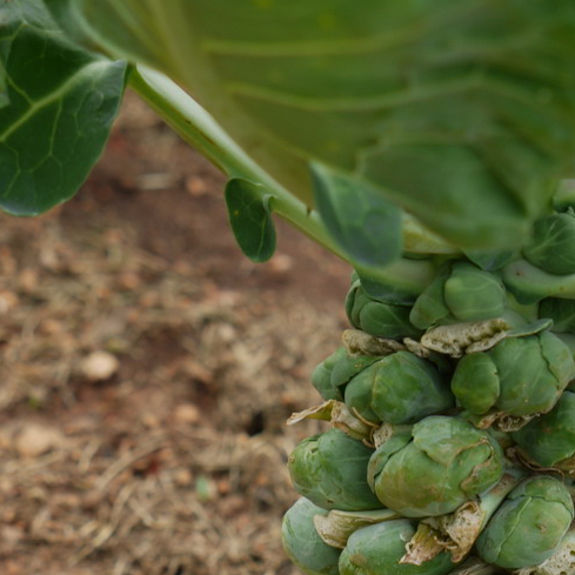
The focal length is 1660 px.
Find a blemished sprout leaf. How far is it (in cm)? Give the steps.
Pixel: (358, 218)
Edges: (311, 167), (394, 259)
Size in the image = sqrt((394 - 311)^2 + (259 - 167)^2) = 124 px
Actual size ≈ 2.4 cm
Distance = focal length * actual size / size in the image = 1660 * 2.4 / 124 = 32.1 cm
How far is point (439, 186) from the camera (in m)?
0.296
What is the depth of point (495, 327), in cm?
37.2
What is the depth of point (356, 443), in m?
0.399
